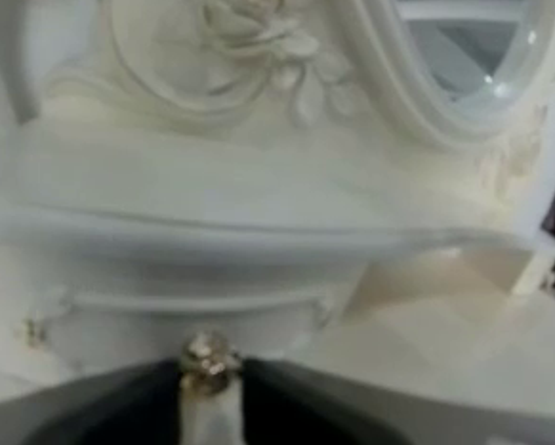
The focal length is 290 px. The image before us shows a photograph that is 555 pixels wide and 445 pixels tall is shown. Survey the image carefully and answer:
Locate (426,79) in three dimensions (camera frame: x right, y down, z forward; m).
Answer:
(0.138, -0.125, 0.241)

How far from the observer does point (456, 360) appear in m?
0.221

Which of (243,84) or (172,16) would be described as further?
(243,84)

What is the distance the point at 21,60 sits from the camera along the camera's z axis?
0.120 metres

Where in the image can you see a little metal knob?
(206, 358)

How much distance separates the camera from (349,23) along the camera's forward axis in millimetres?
194

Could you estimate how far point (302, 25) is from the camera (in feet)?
0.607

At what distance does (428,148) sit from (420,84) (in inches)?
3.32

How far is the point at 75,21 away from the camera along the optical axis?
13.6 cm

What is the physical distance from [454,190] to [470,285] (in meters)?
0.124

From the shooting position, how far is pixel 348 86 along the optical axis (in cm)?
22.7

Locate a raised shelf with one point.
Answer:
(166, 201)

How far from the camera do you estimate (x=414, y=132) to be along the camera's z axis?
280 millimetres

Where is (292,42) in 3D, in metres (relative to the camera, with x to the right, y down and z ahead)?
(0.015, -0.124, 0.185)

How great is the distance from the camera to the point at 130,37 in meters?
0.136

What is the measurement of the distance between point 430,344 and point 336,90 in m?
0.219

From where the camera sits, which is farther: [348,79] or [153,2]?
[348,79]

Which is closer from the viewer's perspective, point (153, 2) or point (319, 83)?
point (153, 2)

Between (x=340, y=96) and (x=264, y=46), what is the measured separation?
0.288 feet

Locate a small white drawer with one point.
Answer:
(147, 302)
